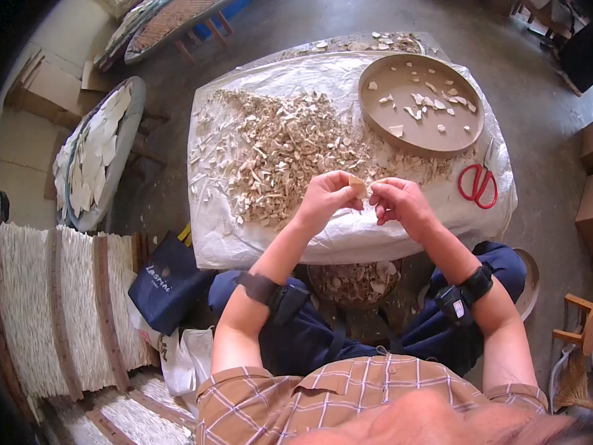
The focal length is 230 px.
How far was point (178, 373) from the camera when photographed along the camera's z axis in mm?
677

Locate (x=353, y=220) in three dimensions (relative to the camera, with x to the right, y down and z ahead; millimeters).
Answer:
(115, -5, 446)

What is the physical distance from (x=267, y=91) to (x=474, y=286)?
64.7 centimetres

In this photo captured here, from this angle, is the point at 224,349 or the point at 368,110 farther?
the point at 368,110

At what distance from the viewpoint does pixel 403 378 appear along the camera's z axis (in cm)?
22.1

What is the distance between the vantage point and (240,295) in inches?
12.42

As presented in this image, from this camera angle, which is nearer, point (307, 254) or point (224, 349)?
point (224, 349)

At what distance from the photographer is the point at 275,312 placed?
321 mm

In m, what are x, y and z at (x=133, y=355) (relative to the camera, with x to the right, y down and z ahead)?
(-0.881, 0.669, 0.811)

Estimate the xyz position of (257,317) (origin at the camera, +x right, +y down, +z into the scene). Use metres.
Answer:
(-0.060, 0.140, 0.314)

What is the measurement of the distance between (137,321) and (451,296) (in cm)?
129.3

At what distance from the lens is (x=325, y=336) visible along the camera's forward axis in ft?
1.338

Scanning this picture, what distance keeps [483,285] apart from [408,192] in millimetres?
178

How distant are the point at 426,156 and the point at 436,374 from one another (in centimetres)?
41.4

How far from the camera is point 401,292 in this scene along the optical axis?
67.5cm

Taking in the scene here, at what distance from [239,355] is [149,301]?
691 millimetres

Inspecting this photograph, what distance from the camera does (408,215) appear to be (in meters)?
0.285

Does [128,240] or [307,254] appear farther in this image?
[128,240]

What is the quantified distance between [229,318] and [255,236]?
8.87 inches

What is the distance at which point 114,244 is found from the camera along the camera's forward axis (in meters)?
0.867

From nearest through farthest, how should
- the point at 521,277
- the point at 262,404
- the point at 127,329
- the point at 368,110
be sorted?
the point at 262,404 < the point at 521,277 < the point at 368,110 < the point at 127,329

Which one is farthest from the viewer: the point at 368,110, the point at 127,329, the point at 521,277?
the point at 127,329

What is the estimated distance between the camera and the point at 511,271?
0.240 m
